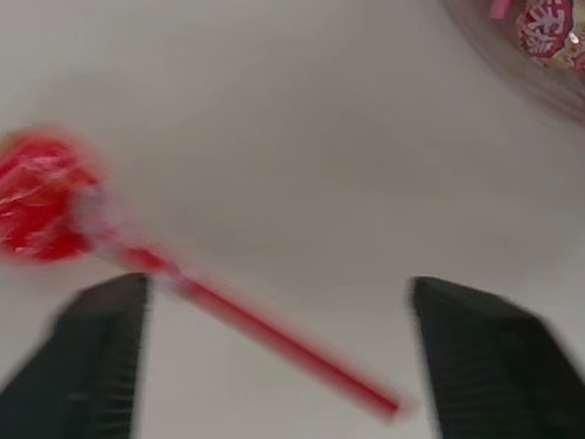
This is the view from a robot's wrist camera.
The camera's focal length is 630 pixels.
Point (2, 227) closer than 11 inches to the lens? Yes
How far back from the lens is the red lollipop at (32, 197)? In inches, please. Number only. 5.1
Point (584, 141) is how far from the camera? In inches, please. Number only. 7.4
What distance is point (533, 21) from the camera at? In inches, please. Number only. 7.1
